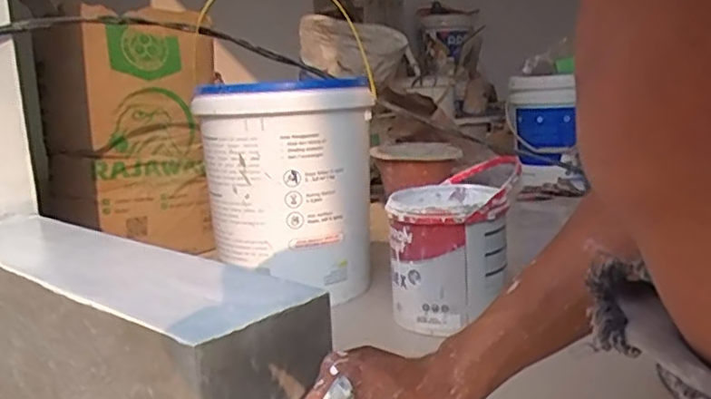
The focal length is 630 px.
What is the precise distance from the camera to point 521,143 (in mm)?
2018

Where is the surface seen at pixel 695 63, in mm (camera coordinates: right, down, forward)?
(70, -28, 129)

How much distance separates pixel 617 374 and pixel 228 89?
2.202 ft

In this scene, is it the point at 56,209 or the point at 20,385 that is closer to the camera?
the point at 20,385

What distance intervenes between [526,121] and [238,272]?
1.633m

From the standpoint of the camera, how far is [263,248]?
40.22 inches

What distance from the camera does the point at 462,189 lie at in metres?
1.048

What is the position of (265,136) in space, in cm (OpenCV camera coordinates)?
(-14.1, -9.8, 98.1)

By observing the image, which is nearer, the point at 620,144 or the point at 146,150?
the point at 620,144

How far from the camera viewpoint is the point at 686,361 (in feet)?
0.573

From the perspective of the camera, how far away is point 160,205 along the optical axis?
1.316 m

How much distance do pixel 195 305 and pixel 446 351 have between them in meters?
0.196

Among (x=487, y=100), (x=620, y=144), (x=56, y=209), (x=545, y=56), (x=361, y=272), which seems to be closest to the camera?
(x=620, y=144)

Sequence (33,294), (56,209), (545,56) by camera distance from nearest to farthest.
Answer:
(33,294) < (56,209) < (545,56)

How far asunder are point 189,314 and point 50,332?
0.184 meters

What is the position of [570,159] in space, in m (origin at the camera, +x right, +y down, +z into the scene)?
(0.652, -0.122, 1.906)

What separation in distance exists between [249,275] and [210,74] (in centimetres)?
105.6

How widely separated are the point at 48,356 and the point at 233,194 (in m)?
0.472

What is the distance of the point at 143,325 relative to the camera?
0.455 meters

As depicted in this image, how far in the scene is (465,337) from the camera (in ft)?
1.439

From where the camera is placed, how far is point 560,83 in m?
1.923

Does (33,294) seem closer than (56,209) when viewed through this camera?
Yes

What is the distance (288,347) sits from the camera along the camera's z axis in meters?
0.477
